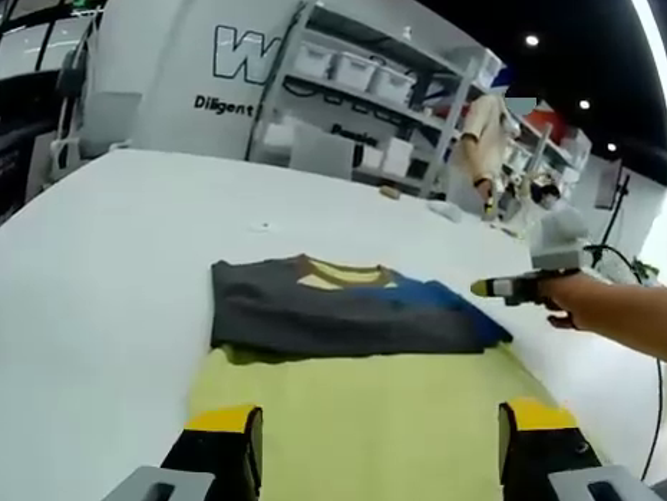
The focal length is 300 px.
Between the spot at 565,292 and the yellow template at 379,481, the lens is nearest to the yellow template at 379,481.
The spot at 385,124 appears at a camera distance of two hundred eighty-six centimetres.
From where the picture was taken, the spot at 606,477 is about four centimetres away.
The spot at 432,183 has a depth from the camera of two hundred fifty-seven centimetres.
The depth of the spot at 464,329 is thirty-four centimetres.
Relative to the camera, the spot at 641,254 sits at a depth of three hundred five centimetres.
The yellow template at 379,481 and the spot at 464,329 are twenty-four centimetres apart.
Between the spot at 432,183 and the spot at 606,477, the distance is two hundred seventy-four centimetres.
